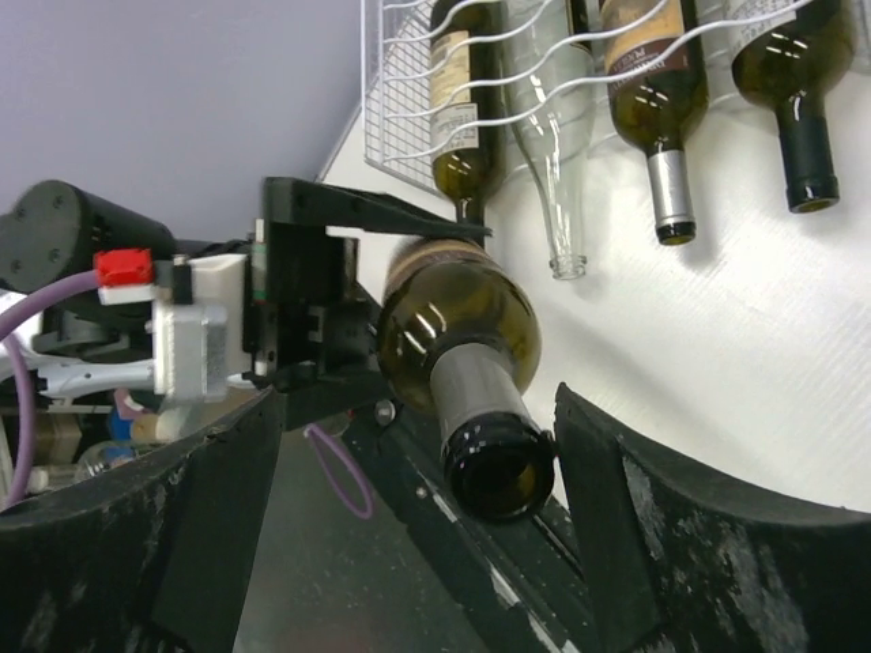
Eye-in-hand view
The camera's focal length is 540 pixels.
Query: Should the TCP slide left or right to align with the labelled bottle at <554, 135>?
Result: right
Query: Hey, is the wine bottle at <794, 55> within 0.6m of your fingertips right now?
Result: yep
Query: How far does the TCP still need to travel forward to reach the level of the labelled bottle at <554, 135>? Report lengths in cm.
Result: 35.1cm
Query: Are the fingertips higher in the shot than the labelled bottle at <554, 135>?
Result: nope
